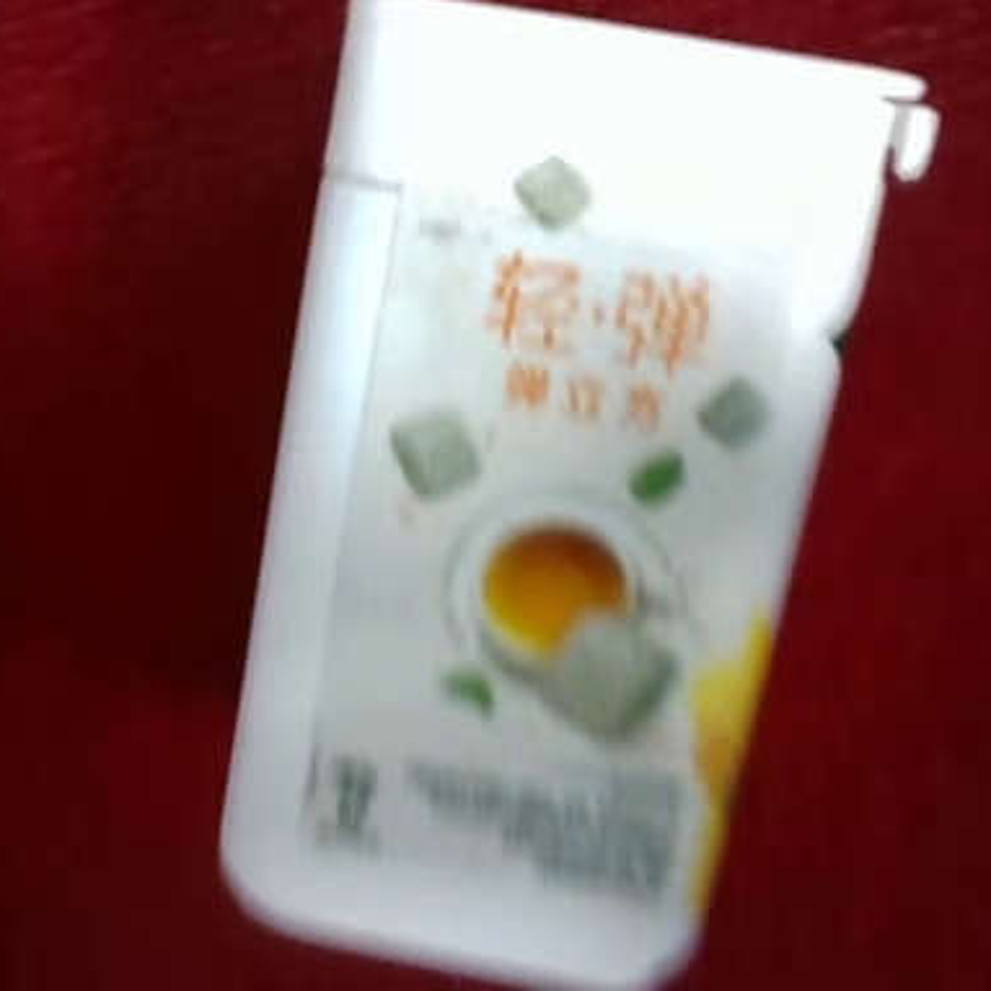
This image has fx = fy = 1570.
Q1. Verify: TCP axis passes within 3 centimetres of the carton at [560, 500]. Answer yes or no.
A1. Yes.

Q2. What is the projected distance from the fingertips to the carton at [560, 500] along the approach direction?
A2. 9 millimetres.

